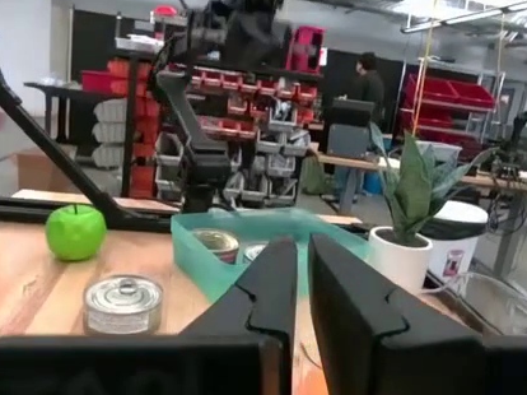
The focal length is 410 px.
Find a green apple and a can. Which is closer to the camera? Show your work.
Green apple: pixel (75, 222), depth ~ 56.0 cm
Can: pixel (124, 298), depth ~ 44.3 cm
Compare the depths: 44.3 < 56.0
Answer: can
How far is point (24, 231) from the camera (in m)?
0.66
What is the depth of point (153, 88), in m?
0.85
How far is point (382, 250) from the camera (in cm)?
61.2
